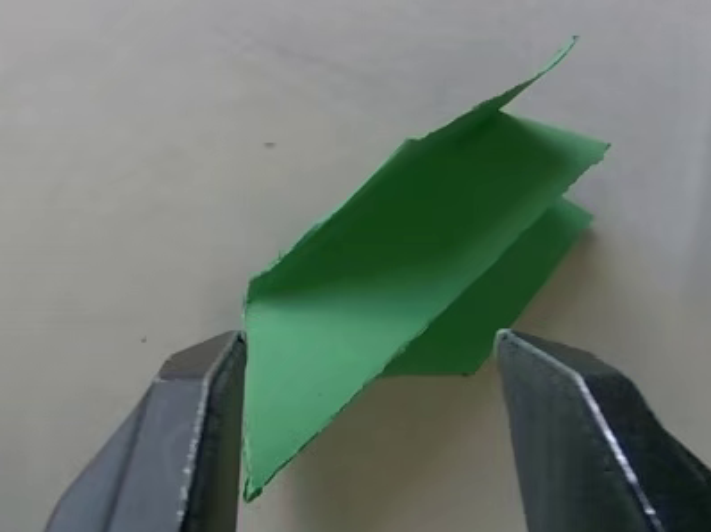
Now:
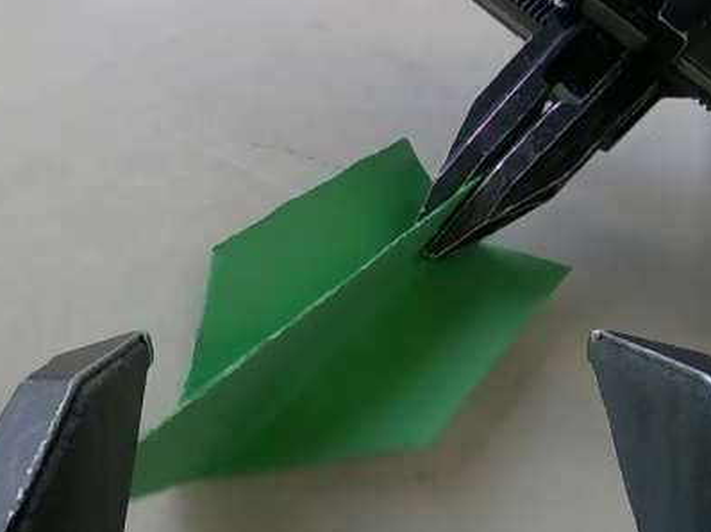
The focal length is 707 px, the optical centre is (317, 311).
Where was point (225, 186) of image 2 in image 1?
[258, 83]
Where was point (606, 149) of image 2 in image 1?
moved
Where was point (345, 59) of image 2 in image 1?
out of view
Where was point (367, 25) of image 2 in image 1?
out of view
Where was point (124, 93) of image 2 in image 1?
out of view
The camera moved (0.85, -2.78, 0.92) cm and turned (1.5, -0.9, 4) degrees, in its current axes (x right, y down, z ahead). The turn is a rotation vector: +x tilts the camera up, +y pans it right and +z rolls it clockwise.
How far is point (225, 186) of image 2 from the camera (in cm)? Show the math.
Same point in image 1: (258, 83)
Lens distortion: small
With the camera's turn undone = (258, 83) rotated by (-1.5, 0.9, -4) degrees = (255, 108)
Disparity in y = 108 − 186 = -78 px
Pixels from centre = 108 − 311 = -203 px
Depth = (focal length × move down − pixels from centre × move ahead) ÷ disparity = (707 × (-2.78) − (-203) × 0.92) ÷ (-78) = (-1965.46 − (-186.76)) ÷ (-78) = -1778.7 ÷ (-78) = 22.8 cm
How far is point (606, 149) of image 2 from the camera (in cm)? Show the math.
Same point in image 1: it moved, so can't triangulate
Estimated depth ≈ 18.8 cm
